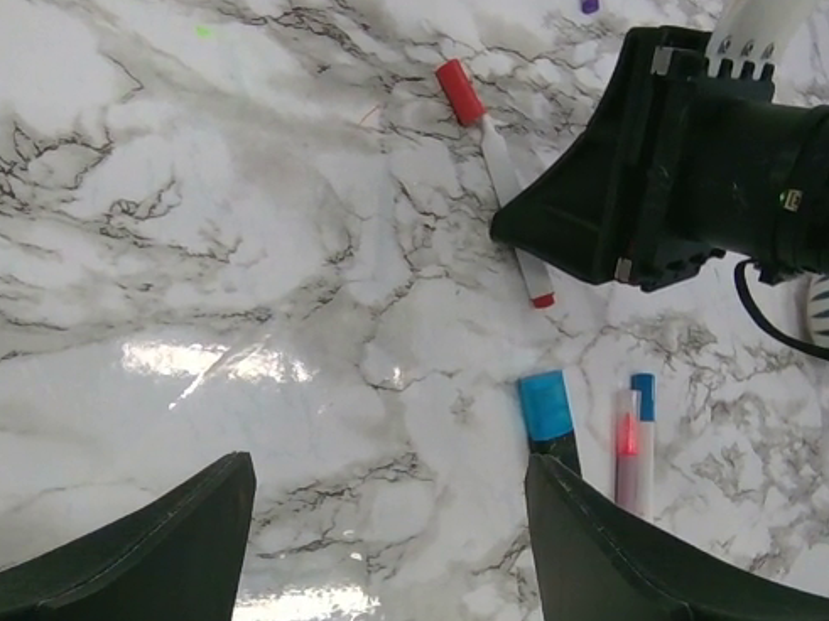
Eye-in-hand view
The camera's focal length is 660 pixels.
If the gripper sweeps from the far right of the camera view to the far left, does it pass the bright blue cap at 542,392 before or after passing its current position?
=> before
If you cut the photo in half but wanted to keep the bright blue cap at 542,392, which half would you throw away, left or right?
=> left
